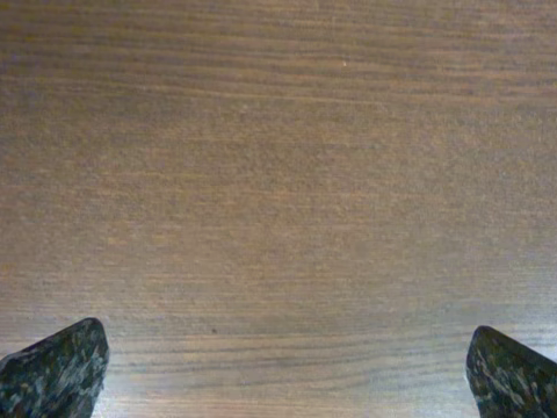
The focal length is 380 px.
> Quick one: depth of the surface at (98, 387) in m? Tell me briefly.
0.092 metres.
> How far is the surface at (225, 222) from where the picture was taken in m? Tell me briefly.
Maybe 0.223 metres.
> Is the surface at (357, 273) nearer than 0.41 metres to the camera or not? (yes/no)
yes
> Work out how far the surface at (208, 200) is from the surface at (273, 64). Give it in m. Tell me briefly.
My estimate is 0.087 metres.
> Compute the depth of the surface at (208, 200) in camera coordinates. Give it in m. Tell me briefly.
Around 0.223 metres.
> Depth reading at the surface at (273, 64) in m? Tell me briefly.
That's 0.219 metres.
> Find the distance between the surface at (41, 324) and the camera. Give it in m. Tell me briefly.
Somewhere near 0.228 metres.
